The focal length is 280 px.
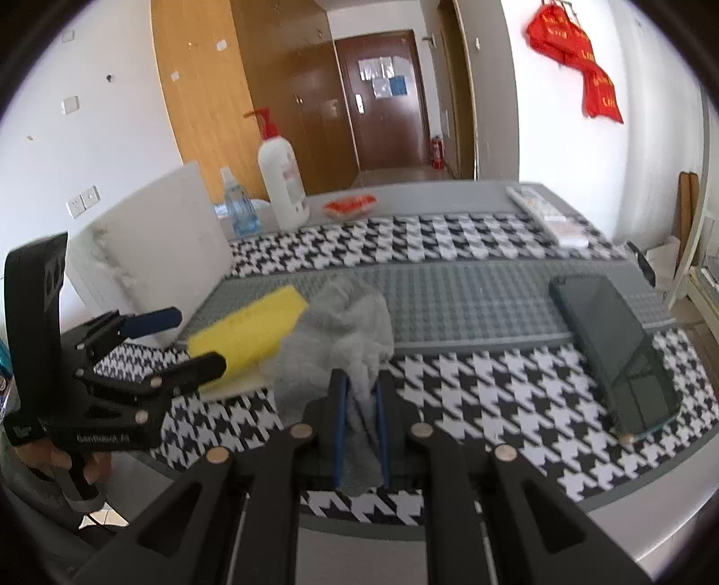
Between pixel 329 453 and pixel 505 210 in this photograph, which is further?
pixel 505 210

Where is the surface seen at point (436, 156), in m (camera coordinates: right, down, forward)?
(0.988, -1.935, 3.101)

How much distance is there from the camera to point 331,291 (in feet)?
0.66

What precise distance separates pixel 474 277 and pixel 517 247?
0.09 m

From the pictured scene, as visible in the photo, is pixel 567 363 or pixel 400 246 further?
pixel 400 246

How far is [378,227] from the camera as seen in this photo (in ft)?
1.19

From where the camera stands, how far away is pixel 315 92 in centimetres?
190.5

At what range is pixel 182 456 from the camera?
15.1cm

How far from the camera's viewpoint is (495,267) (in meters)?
0.25

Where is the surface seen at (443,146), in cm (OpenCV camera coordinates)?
(108.2, -205.4, 301.1)

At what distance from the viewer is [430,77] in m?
2.53

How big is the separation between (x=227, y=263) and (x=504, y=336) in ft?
1.12

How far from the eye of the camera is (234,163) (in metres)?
1.29

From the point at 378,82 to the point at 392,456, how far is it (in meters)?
3.94

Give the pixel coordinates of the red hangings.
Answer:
[579, 63]

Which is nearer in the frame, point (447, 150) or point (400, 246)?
point (400, 246)

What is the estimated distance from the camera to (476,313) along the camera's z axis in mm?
212

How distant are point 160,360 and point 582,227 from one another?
22.29 inches
